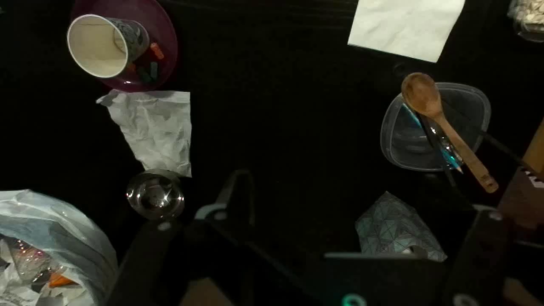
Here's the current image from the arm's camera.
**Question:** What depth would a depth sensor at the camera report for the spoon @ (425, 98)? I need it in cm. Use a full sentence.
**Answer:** From the viewpoint of this photo, the spoon @ (425, 98) is 47.6 centimetres away.

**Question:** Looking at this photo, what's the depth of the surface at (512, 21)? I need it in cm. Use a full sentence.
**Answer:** The distance from the camera to the surface at (512, 21) comes out to 52.0 centimetres.

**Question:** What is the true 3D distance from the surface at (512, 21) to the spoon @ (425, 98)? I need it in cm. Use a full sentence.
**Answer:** The 3D distance between the surface at (512, 21) and the spoon @ (425, 98) comes to 21.8 centimetres.

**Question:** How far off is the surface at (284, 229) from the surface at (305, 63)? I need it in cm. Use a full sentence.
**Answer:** Measured in 3D, the distance from the surface at (305, 63) to the surface at (284, 229) is 39.5 centimetres.

